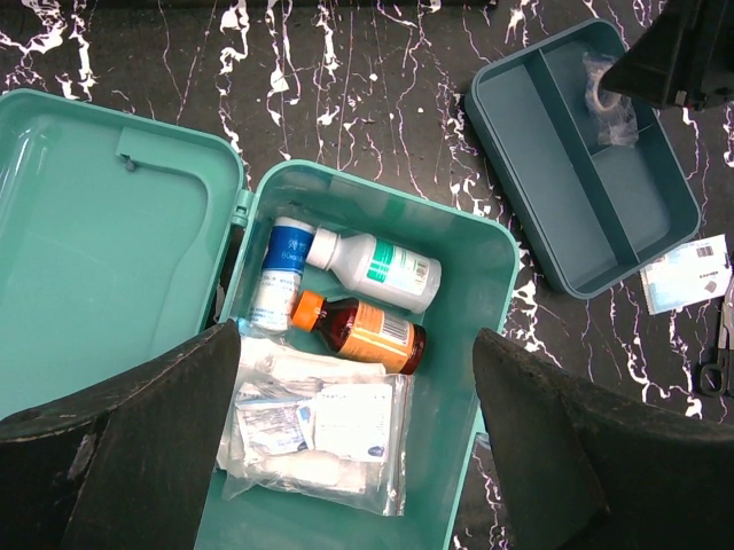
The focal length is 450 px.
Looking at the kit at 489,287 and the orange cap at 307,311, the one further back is the orange cap.
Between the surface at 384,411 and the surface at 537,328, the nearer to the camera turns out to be the surface at 384,411.
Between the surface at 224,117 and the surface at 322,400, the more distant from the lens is the surface at 224,117.
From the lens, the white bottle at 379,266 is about 0.33 metres away.
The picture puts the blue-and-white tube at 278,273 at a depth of 0.33 metres.
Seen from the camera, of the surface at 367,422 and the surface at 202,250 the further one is the surface at 367,422.
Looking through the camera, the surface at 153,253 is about 0.26 metres away.
